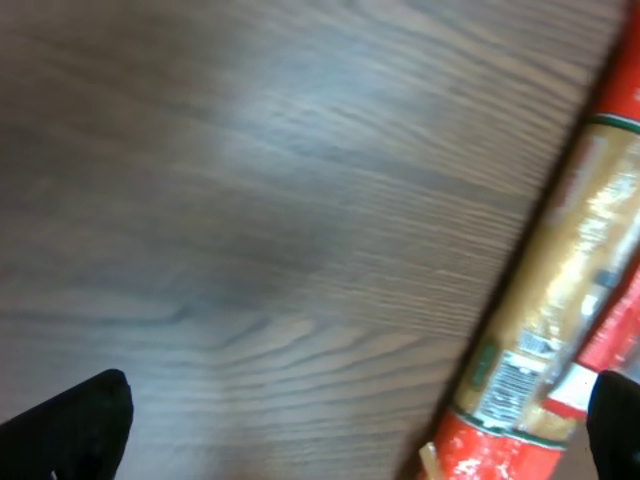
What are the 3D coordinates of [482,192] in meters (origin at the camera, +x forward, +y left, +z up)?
(0.229, -0.088, 0.026)

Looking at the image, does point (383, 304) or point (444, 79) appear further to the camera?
point (383, 304)

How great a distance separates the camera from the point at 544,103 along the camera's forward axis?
0.223 metres

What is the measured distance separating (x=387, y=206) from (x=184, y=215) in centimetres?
9.8

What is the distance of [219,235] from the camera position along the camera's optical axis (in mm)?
207

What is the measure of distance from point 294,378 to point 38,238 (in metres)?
0.137

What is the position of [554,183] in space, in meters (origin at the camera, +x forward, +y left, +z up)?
(0.238, -0.134, 0.032)

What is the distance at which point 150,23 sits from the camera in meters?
0.177

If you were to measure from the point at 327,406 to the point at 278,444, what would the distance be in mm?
35

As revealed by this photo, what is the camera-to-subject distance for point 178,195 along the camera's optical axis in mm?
198

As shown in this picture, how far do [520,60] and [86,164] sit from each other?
0.210 meters

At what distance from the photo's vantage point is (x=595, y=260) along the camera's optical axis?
219 millimetres

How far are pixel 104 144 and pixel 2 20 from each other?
5.3 centimetres

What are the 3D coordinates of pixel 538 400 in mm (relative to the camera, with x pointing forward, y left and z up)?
(238, -125, -92)

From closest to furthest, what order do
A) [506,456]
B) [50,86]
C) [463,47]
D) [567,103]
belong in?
[50,86] → [463,47] → [567,103] → [506,456]

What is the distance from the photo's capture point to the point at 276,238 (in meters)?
0.213

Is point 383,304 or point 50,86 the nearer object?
point 50,86

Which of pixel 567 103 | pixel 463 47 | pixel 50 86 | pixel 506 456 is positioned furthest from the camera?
pixel 506 456

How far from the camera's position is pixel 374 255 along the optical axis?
22.6cm

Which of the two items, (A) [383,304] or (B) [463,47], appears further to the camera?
(A) [383,304]

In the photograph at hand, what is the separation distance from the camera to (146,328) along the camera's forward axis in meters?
0.212

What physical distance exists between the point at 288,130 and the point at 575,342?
0.191m

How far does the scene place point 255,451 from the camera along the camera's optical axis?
24.4 centimetres
